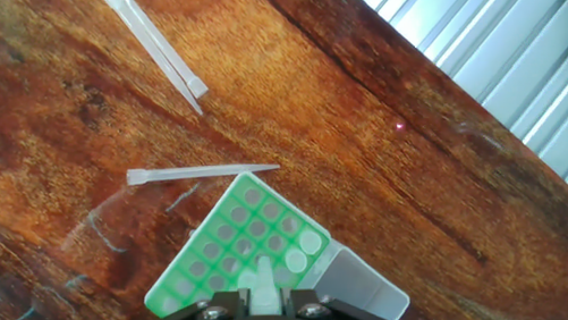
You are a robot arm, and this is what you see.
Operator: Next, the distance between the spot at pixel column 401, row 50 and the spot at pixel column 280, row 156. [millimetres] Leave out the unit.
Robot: 166
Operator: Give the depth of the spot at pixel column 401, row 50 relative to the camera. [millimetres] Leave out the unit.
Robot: 529
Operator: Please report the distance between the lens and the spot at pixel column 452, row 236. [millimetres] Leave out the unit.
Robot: 535
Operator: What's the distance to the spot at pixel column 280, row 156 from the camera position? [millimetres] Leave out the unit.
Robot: 519
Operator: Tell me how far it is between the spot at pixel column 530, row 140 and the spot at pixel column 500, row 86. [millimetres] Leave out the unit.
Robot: 64
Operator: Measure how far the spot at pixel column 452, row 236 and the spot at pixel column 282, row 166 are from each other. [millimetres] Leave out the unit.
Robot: 191
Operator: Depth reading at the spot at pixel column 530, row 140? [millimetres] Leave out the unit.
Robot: 545
